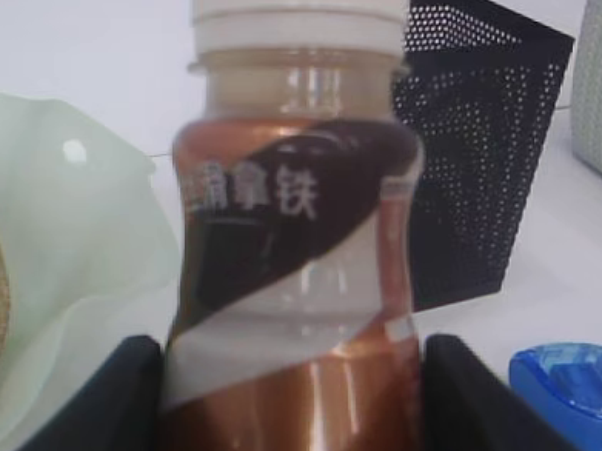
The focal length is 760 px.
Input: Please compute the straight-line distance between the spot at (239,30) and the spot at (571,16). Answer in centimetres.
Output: 72.2 cm
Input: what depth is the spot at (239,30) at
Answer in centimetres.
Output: 9.7 cm
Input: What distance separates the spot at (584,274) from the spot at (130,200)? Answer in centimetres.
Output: 22.3 cm
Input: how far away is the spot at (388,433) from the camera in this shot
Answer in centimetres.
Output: 9.8 cm
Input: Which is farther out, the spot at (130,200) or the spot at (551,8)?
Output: the spot at (551,8)
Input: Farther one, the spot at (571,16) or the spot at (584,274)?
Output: the spot at (571,16)
